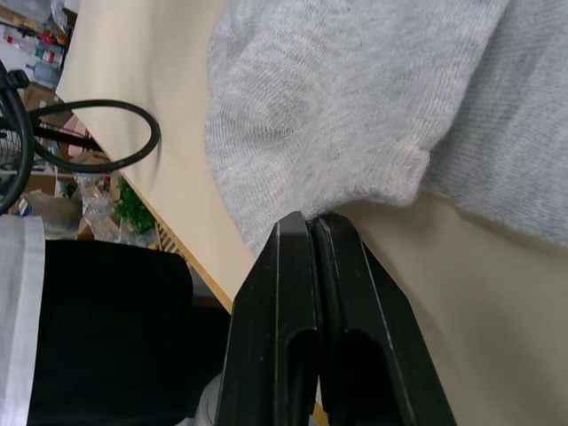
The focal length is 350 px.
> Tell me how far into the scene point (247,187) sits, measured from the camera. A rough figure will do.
5 in.
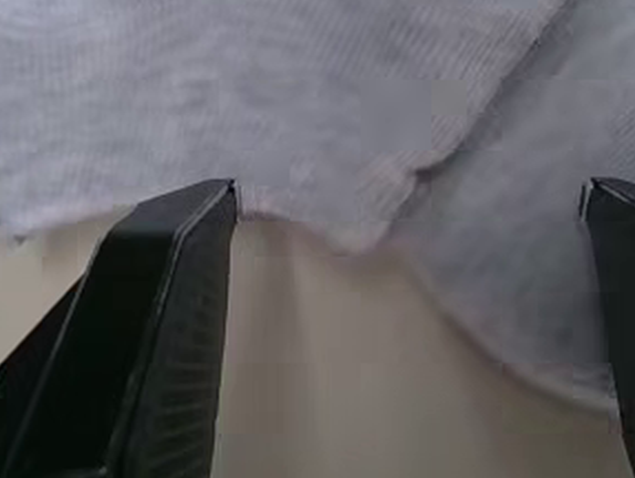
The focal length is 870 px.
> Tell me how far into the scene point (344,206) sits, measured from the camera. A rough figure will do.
4 in.
